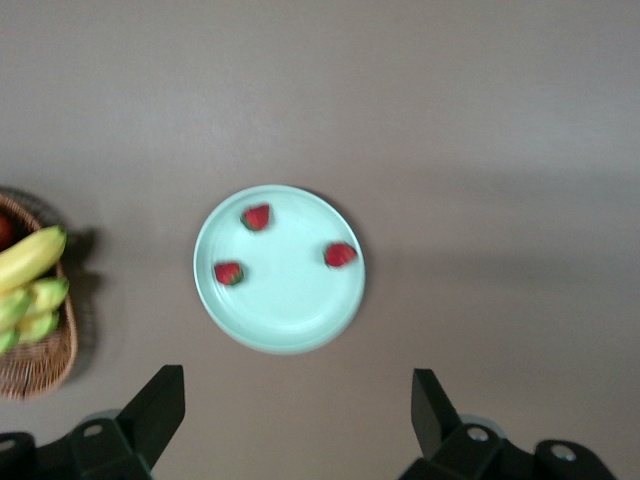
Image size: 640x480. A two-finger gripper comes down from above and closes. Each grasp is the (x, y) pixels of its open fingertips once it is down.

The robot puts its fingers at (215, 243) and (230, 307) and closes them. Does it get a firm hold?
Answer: No

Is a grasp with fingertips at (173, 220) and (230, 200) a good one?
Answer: No

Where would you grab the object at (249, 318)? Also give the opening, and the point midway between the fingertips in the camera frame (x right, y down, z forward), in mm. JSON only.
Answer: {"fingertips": [[193, 288], [253, 263]], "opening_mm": 84, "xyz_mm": [-122, 39, 475]}

